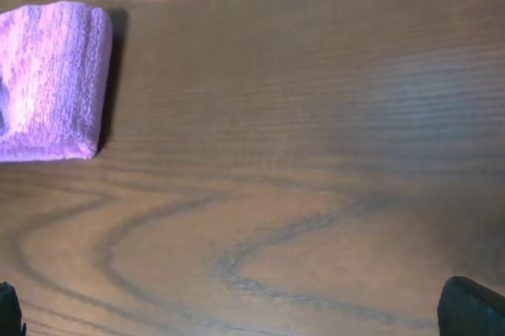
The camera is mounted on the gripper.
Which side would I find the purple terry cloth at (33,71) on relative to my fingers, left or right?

left

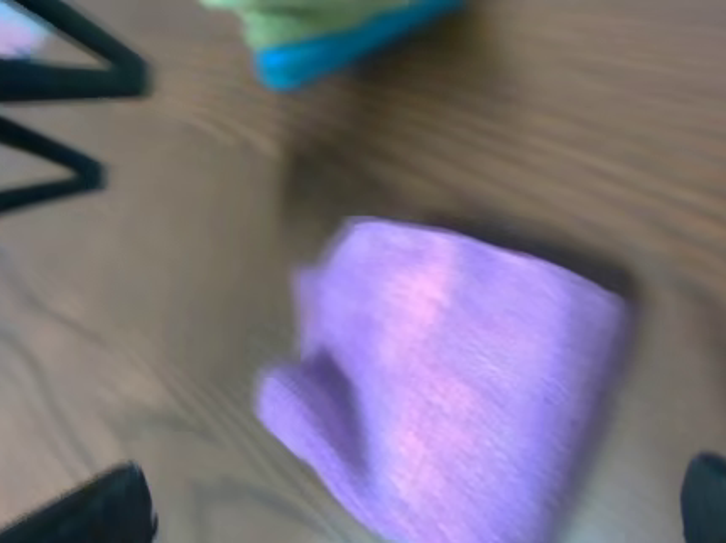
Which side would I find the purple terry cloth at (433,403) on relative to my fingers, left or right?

right

